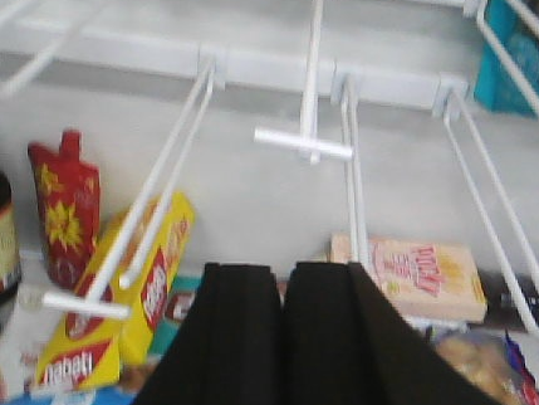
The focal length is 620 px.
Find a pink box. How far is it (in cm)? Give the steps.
Location: (419, 277)
Endpoints: (424, 317), (430, 242)
Apparent size = √((430 − 424)² + (317 − 242)²) = 75 px
True size ≈ 8.2 cm
Depth = focal length × true size / apparent size = 620 × 8.2 / 75 = 67.8 cm
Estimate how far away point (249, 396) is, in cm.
7.8
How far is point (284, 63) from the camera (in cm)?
55.0
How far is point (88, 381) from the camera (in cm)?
48.1
